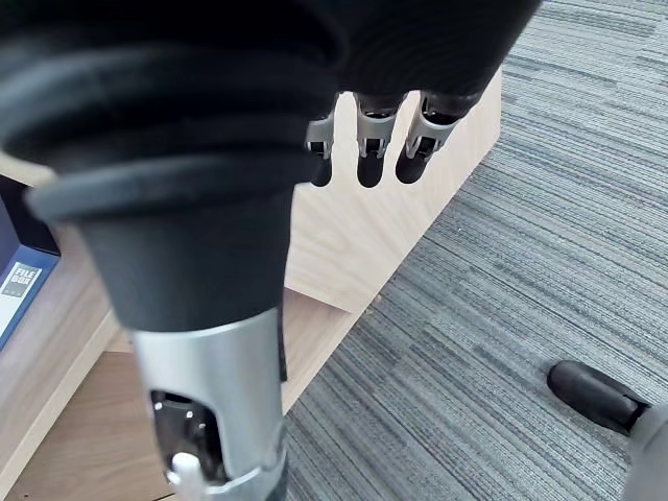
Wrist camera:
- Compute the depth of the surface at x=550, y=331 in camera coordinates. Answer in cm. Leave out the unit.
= 50.1
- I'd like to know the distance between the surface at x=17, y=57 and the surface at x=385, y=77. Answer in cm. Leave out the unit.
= 6.6
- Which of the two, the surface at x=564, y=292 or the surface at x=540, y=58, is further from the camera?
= surface at x=540, y=58
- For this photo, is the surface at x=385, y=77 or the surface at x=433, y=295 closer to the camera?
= surface at x=385, y=77
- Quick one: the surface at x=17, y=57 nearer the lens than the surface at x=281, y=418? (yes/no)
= yes
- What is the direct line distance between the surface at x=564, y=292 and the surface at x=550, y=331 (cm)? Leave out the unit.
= 6.8
